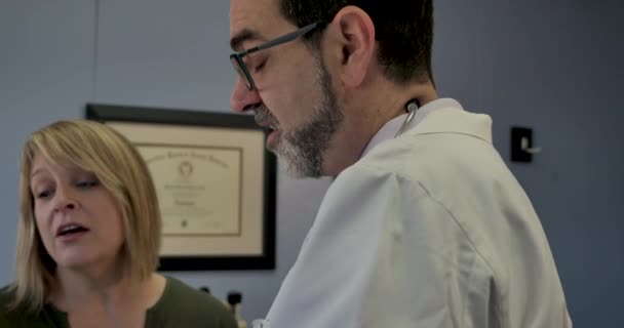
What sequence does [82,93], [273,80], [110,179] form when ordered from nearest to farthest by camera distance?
[273,80], [110,179], [82,93]

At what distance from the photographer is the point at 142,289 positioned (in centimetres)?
123

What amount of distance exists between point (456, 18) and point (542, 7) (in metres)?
0.40

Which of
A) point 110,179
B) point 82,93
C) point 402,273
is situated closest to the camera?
point 402,273

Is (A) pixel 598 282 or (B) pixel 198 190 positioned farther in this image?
(A) pixel 598 282

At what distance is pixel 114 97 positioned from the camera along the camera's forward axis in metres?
1.85

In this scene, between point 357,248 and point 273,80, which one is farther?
point 273,80

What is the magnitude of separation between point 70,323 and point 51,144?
1.14ft

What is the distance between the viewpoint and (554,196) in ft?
7.62

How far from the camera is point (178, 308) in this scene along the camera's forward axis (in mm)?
1229

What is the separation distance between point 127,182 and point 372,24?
677 mm

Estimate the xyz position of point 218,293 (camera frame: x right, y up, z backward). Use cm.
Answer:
(-30, -42, -189)

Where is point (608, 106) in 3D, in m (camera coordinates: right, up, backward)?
(1.23, 0.24, -2.44)

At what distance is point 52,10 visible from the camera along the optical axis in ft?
5.93

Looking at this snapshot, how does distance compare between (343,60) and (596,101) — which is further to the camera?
(596,101)

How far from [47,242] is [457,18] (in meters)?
1.71

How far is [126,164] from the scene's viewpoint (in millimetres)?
1202

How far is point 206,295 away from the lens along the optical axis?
133 cm

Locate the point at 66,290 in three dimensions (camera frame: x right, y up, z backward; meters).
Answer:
(-0.49, -0.25, -1.18)

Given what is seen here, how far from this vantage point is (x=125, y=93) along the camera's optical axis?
6.11ft

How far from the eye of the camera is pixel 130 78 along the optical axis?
6.15ft

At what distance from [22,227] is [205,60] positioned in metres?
0.94

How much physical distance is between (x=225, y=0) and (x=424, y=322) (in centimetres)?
169
